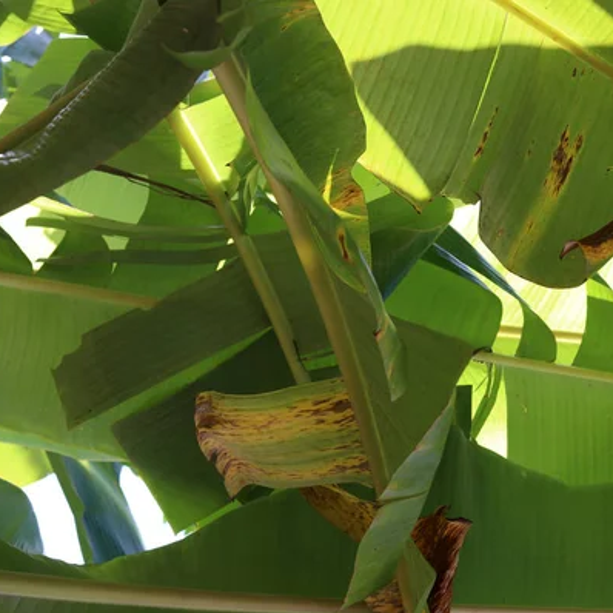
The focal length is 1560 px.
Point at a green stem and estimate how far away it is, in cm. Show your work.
Pixel: (314, 278)
Opposite edges: (228, 62), (388, 478)
Span in pixels = sqrt((388 - 228)**2 + (478 - 62)**2) = 446 px
Actual span ~ 71.8 cm
Distance from the camera = focal length * actual span / span in pixels = 1560 * 71.8 / 446 = 251.1 cm
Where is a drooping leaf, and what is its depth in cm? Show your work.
Pixel: (182, 336)
Opposite edges: (62, 395), (302, 281)
Span in pixels = sqrt((302 - 62)**2 + (395 - 281)**2) = 266 px
Actual span ~ 47.0 cm
Distance from the camera = focal length * actual span / span in pixels = 1560 * 47.0 / 266 = 275.6 cm
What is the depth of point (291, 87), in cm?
227.5
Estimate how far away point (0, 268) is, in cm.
302.7
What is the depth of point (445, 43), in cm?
257.4
